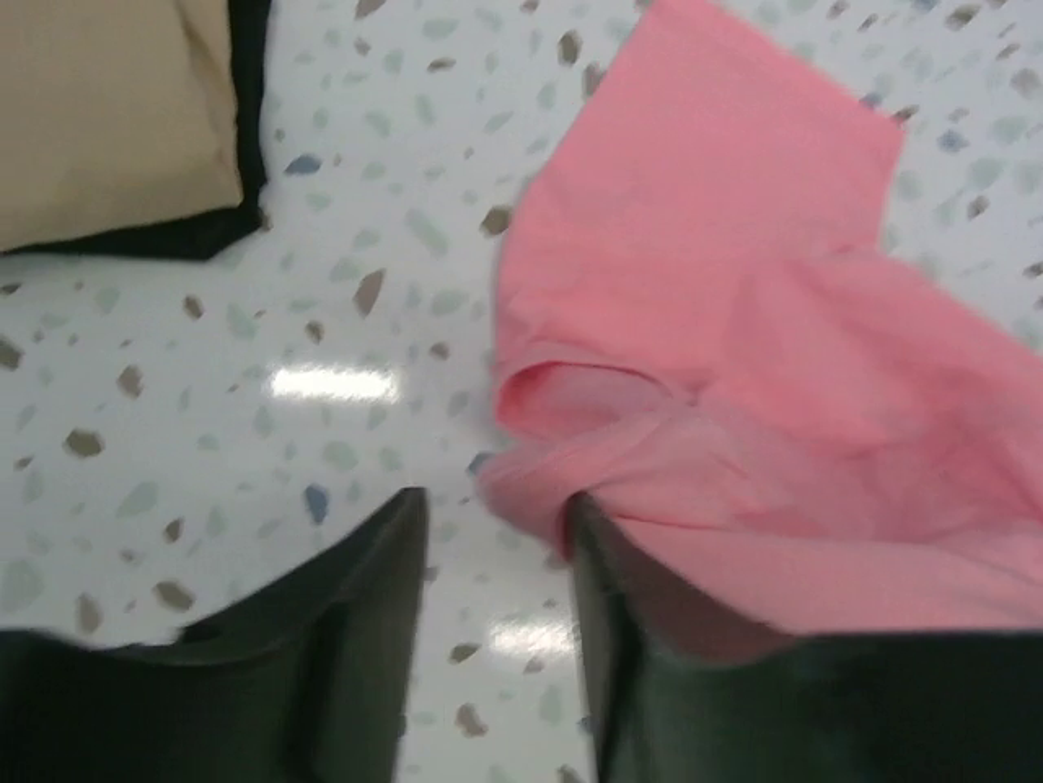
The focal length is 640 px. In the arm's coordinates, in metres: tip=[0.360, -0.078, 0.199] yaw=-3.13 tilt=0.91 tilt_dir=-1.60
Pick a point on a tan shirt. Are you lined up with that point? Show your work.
Tan shirt: at (98, 115)
Where the gripper would land if lowered straight down: (493, 465)
Gap right in the image ≈ -0.178 m
Gap up in the image ≈ 0.158 m
Image right, in the arm's axes = (cos(yaw), sin(yaw)) = (cos(-3.13), sin(-3.13)) = (-1.000, -0.012)
Image up, in the arm's axes = (-sin(yaw), cos(yaw)) = (0.012, -1.000)
Move = gap right × image right + gap up × image up = -0.178 × (-1.000, -0.012) + 0.158 × (0.012, -1.000) = (0.180, -0.156) m
Goal = tip + move = (0.360, -0.078) + (0.180, -0.156) = (0.540, -0.234) m
Length of the move = √(0.180² + (-0.156)²) = 0.238 m
Lined up (within 0.02 m)? 0.238 ≥ 0.02, so no
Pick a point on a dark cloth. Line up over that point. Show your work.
Dark cloth: at (246, 181)
Where the gripper would land if lowered straight down: (493, 465)
Gap right in the image ≈ -0.130 m
Gap up in the image ≈ 0.148 m
Image right, in the arm's axes = (cos(yaw), sin(yaw)) = (cos(-3.13), sin(-3.13)) = (-1.000, -0.012)
Image up, in the arm's axes = (-sin(yaw), cos(yaw)) = (0.012, -1.000)
Move = gap right × image right + gap up × image up = -0.130 × (-1.000, -0.012) + 0.148 × (0.012, -1.000) = (0.132, -0.146) m
Goal = tip + move = (0.360, -0.078) + (0.132, -0.146) = (0.492, -0.224) m
Length of the move = √(0.132² + (-0.146)²) = 0.197 m
Lined up before the move (within 0.02 m)? 0.197 ≥ 0.02, so no
